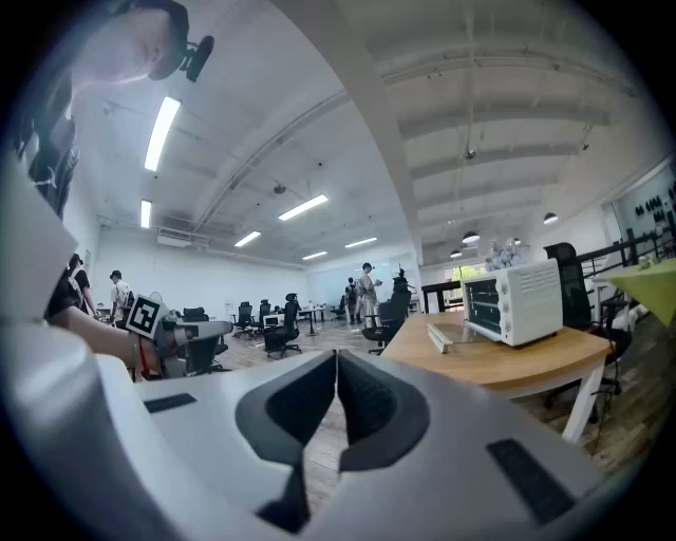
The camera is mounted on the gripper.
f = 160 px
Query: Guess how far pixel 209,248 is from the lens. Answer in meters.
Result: approx. 4.44 meters
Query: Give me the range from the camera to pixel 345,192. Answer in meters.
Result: approx. 3.98 meters
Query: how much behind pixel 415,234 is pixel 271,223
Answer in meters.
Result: approx. 1.68 meters
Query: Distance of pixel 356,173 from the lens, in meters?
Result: approx. 3.31 meters
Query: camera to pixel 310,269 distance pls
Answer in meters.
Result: approx. 6.52 meters
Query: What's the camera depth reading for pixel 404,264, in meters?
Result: approx. 5.96 meters
